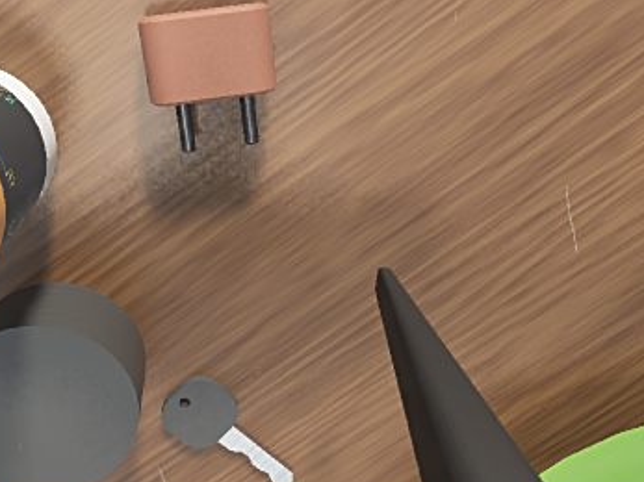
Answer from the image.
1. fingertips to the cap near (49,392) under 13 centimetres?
yes
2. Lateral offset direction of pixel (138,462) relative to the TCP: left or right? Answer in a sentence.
To grasp pixel (138,462), the jaws have to slide left.
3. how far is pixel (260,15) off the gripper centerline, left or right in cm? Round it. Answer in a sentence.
The arm's lateral step to align the jaws with pixel (260,15) is 2 centimetres to the right.
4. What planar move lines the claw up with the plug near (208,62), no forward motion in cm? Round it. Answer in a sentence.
In its own frame, the gripper should go toward the plug near (208,62) by 1 centimetre to the right and 5 centimetres up.
